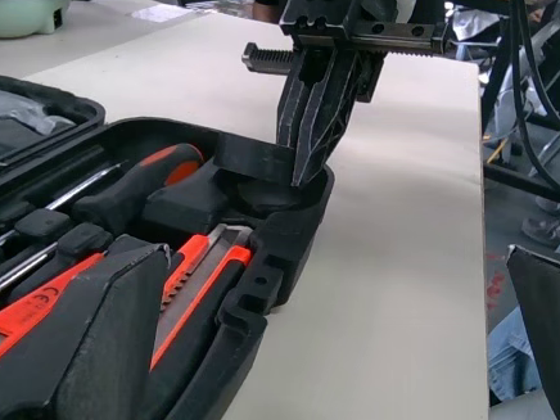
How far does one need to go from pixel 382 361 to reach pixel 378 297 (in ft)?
0.135

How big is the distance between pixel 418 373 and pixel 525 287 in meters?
0.113

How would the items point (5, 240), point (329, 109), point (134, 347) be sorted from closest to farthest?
point (134, 347)
point (5, 240)
point (329, 109)

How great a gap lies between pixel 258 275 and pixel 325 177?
8.9cm

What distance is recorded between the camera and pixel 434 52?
0.803 feet

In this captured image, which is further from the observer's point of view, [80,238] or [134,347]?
[80,238]

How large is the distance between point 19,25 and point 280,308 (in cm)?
47.2

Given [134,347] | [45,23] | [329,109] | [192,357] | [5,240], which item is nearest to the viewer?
[134,347]

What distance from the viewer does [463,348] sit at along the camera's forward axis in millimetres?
211

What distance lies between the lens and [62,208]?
24.4cm

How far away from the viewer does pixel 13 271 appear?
0.195 meters

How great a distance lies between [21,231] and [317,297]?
0.130m

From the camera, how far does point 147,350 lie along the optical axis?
0.304 feet

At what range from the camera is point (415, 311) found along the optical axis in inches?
9.02

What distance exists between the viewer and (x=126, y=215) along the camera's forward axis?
0.783 feet

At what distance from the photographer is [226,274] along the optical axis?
0.672 ft

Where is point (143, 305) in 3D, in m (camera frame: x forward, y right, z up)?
(0.091, -0.025, -0.017)

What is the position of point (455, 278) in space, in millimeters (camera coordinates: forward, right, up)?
(254, 89, -35)

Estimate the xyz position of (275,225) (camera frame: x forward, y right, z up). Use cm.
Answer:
(23.5, -0.2, -0.8)

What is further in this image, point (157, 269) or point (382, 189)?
point (382, 189)

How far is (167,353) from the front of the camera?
16.4cm

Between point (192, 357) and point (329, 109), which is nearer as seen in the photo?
point (192, 357)

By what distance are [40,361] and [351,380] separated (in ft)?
0.483
